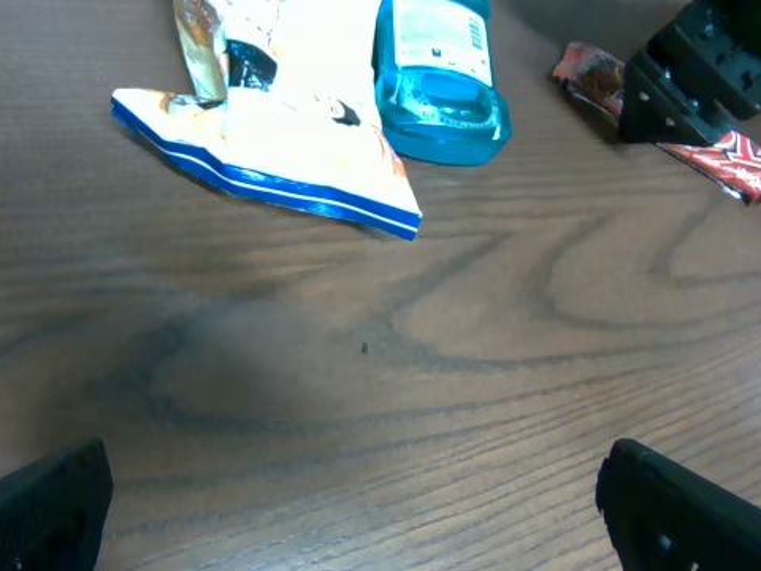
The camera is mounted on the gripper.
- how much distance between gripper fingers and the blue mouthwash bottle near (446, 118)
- It measures 214 mm.
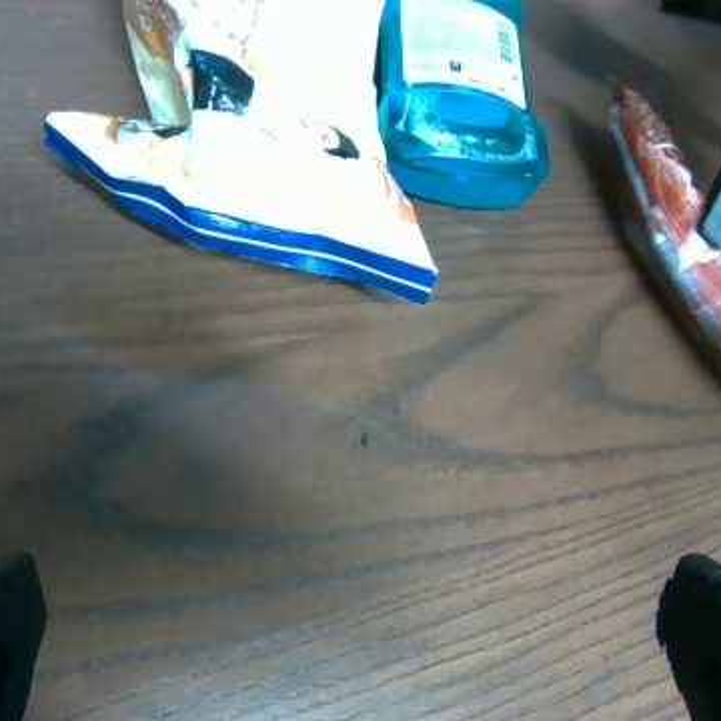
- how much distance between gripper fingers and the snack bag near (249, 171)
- It measures 158 mm.
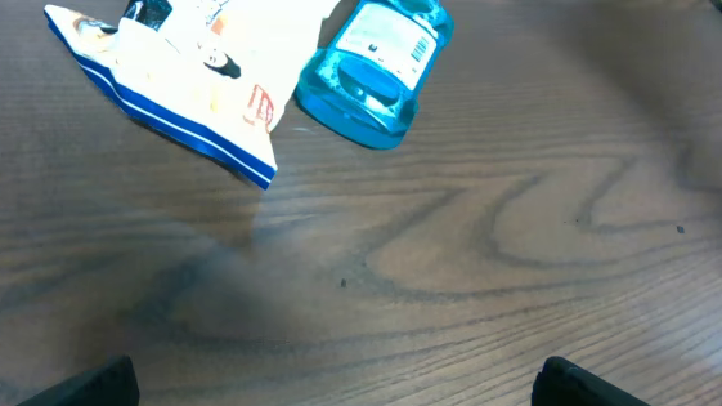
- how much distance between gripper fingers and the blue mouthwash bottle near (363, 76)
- It measures 211 mm.
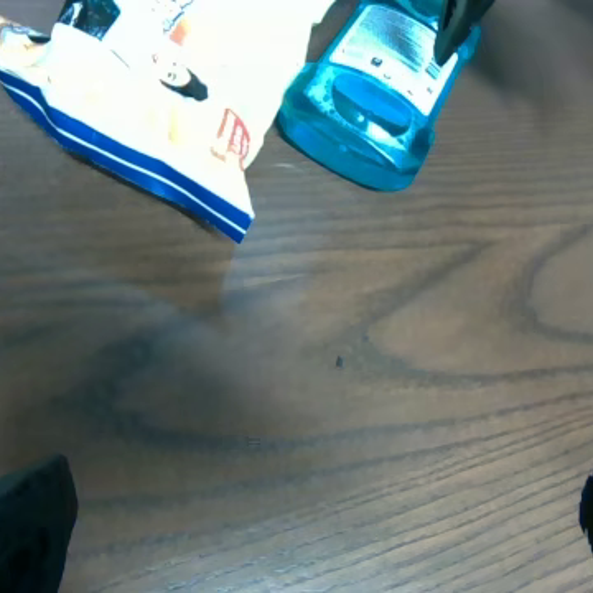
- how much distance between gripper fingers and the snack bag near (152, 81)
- It measures 173 mm.
